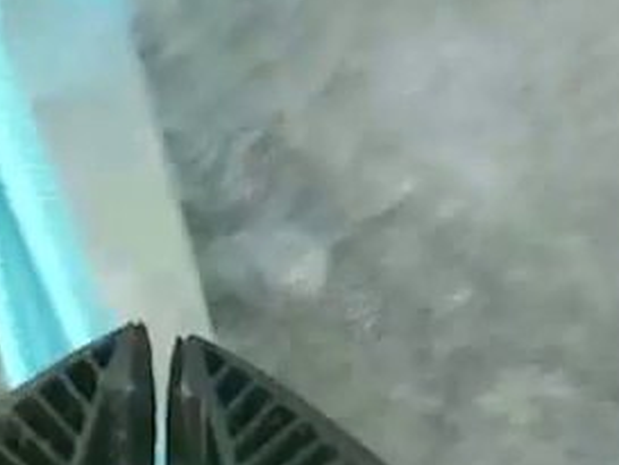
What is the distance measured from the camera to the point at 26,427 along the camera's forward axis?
109mm

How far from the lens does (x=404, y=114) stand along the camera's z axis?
270mm

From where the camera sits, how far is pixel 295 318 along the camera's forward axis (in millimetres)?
266

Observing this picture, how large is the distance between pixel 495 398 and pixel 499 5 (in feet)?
0.342

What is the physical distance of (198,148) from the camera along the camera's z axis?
259 millimetres

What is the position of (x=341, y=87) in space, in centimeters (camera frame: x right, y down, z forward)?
(0.8, -3.8, 26.6)

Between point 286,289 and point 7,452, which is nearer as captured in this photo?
point 7,452

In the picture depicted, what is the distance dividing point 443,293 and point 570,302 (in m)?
0.035

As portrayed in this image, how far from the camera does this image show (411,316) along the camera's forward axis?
272 mm

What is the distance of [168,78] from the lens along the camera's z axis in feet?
0.844

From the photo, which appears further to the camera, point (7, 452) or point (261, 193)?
point (261, 193)

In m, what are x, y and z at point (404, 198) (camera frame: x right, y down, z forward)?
(0.025, -0.009, 0.271)

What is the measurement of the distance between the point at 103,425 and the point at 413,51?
175 mm

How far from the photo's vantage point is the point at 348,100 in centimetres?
26.7

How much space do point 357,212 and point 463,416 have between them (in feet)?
0.201

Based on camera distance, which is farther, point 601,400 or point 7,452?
point 601,400

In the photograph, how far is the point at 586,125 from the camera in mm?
280

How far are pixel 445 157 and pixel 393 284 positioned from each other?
0.036 m

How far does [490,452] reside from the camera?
0.278 meters

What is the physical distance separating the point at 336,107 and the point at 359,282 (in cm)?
4.6

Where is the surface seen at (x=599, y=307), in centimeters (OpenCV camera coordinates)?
(7.8, 2.0, 28.2)
